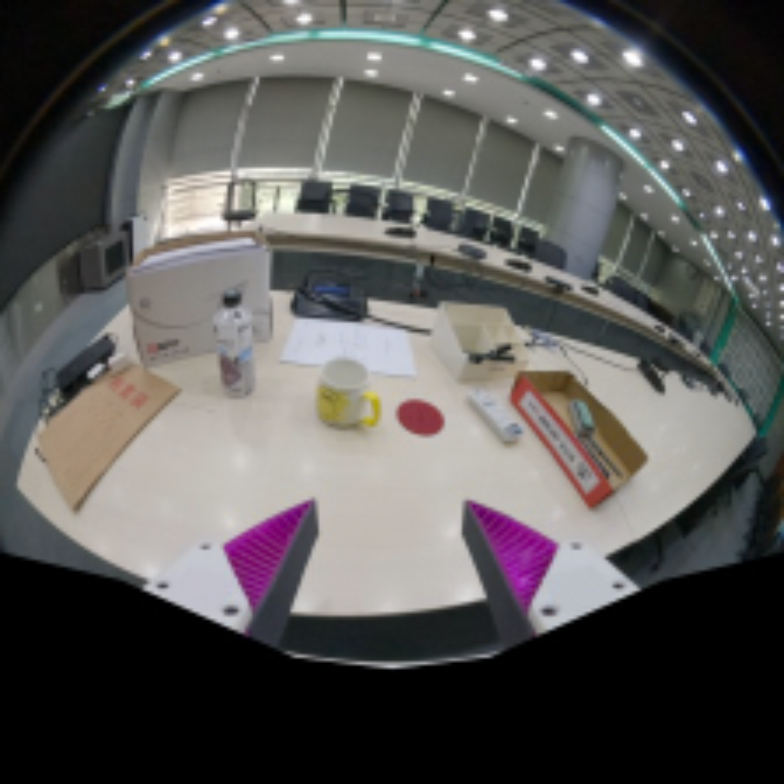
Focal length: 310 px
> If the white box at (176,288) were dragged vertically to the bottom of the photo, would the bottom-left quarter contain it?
Yes.
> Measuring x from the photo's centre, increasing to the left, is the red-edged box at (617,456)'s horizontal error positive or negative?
Negative.
